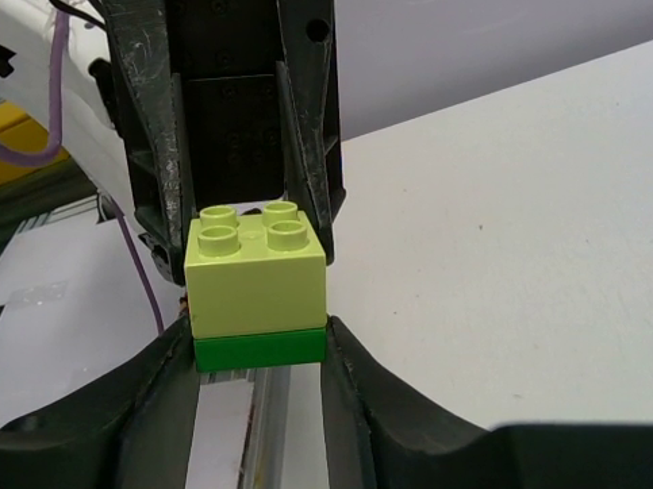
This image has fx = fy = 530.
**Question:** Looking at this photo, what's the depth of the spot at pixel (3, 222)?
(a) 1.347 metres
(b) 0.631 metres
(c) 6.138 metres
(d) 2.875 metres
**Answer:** d

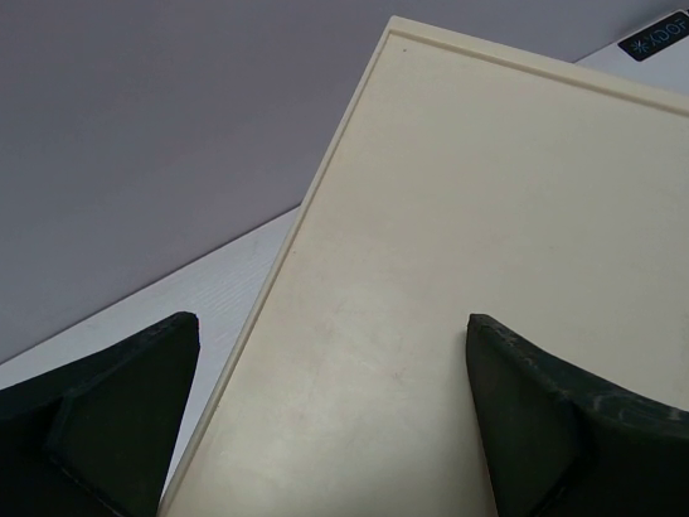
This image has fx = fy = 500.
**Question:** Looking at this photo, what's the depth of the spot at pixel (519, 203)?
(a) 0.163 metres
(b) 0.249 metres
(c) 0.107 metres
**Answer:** a

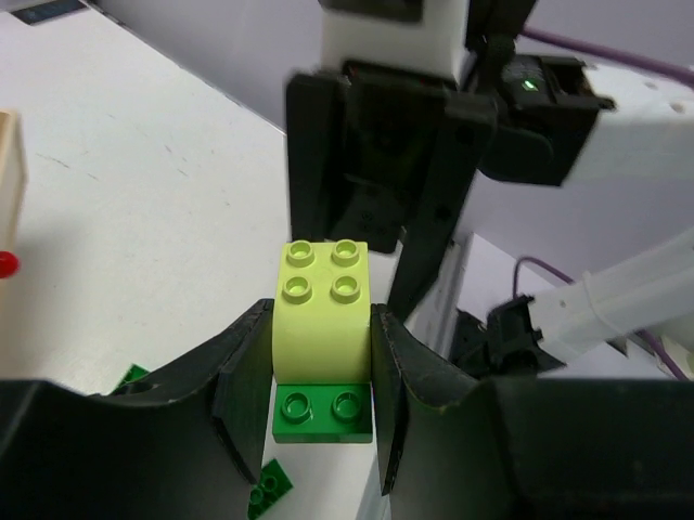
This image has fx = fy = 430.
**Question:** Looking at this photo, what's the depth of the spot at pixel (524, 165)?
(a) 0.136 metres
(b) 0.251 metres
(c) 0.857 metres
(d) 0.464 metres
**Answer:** b

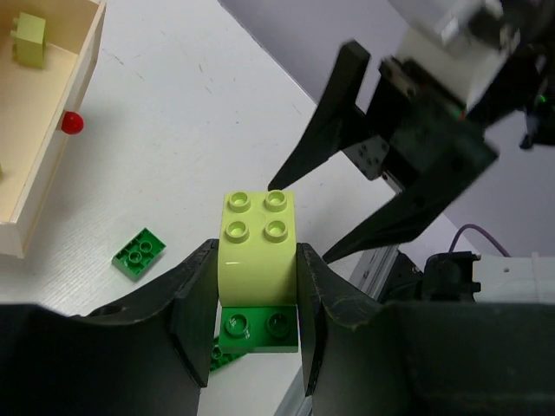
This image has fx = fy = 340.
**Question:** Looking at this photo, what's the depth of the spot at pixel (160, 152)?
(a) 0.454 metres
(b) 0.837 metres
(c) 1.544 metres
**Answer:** a

